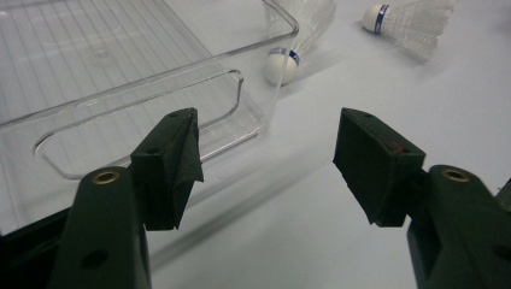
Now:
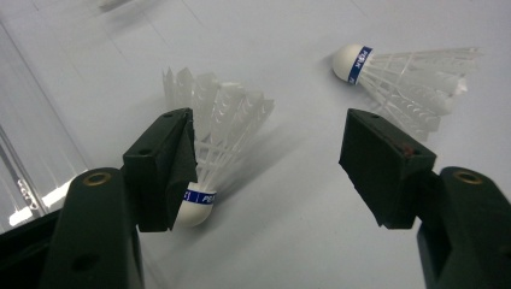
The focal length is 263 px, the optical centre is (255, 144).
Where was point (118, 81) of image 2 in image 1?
[222, 21]
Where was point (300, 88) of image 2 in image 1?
[342, 35]
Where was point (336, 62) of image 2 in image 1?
[365, 18]
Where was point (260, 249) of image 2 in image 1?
[329, 109]
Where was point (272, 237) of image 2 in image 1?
[337, 104]
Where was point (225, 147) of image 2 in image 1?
[309, 27]
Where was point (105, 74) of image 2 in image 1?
[213, 17]
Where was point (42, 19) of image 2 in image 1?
out of view
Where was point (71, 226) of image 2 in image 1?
on the gripper
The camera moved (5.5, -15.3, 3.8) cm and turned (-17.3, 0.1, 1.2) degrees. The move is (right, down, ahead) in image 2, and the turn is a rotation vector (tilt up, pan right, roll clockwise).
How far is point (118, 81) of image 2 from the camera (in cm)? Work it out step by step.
Match in image 1: (222, 21)
Lens distortion: small
With the camera's turn undone = (222, 21) rotated by (17.3, -0.1, -1.2) degrees = (210, -95)
Shift in y = -95 - 81 = -176 px
Pixels from centre = -95 - 144 = -239 px
Depth = (focal length * move down - pixels from centre * move ahead) / shift = (263 * (-15.3) - (-239) * 3.8) / (-176) = (-4023.9 - (-908.2)) / (-176) = -3115.7 / (-176) = 17.7 cm
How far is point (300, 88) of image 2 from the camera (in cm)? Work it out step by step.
Match in image 1: (342, 35)
Lens distortion: small
With the camera's turn undone = (342, 35) rotated by (17.3, -0.1, -1.2) degrees = (355, -77)
Shift in y = -77 - 88 = -165 px
Pixels from centre = -77 - 144 = -221 px
Depth = (focal length * move down - pixels from centre * move ahead) / shift = (263 * (-15.3) - (-221) * 3.8) / (-165) = (-4023.9 - (-839.8)) / (-165) = -3184.1 / (-165) = 19.3 cm
